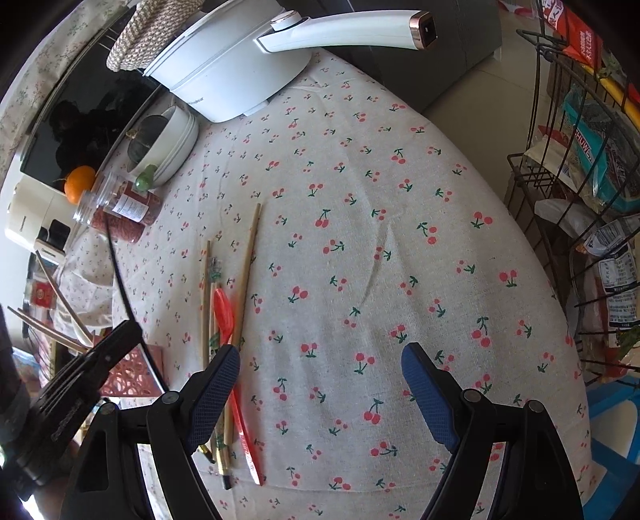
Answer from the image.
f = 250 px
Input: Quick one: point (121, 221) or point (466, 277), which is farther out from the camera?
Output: point (121, 221)
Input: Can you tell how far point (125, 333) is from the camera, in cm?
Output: 13.1 centimeters
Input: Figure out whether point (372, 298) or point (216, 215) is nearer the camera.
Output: point (372, 298)
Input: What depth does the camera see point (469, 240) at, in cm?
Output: 14.3 centimeters
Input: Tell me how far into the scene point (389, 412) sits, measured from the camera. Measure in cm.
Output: 13.9 centimeters
